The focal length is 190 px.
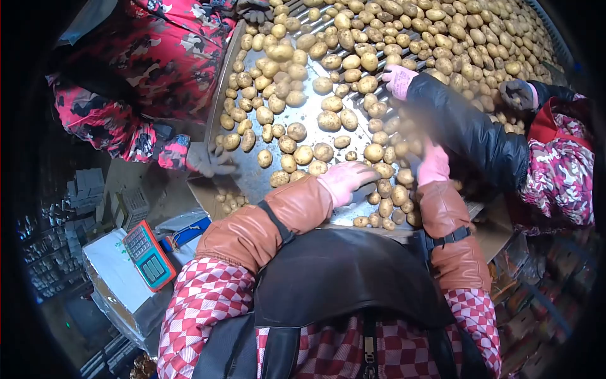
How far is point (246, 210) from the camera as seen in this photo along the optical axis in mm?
338

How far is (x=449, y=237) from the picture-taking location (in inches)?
12.47

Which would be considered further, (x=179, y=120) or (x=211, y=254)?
(x=179, y=120)

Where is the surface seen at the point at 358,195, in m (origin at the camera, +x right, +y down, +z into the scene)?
(0.093, 0.012, 0.415)

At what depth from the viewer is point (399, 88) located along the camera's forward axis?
1.260 feet

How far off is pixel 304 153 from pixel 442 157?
0.354 meters

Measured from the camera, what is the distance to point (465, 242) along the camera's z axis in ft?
0.937

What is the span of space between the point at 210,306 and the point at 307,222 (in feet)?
0.790

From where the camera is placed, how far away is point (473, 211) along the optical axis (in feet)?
1.448

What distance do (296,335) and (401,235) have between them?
442mm

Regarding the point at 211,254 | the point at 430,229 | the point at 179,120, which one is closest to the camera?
the point at 211,254

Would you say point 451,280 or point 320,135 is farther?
point 320,135

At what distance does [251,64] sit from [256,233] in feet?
1.767

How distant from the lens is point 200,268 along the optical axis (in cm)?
22.0

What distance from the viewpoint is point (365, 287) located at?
0.634ft

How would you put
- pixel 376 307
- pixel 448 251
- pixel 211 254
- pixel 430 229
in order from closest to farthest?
pixel 376 307 < pixel 211 254 < pixel 448 251 < pixel 430 229

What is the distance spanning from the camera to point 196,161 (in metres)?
0.435

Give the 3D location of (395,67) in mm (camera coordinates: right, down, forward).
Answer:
(195, -298, 377)

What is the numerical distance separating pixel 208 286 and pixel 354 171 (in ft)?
1.103

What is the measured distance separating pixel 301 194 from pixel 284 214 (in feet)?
0.162

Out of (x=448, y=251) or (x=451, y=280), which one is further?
(x=448, y=251)

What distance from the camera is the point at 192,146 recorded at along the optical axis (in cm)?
47.3

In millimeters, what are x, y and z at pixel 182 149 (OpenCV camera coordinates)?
(-351, -105, 413)
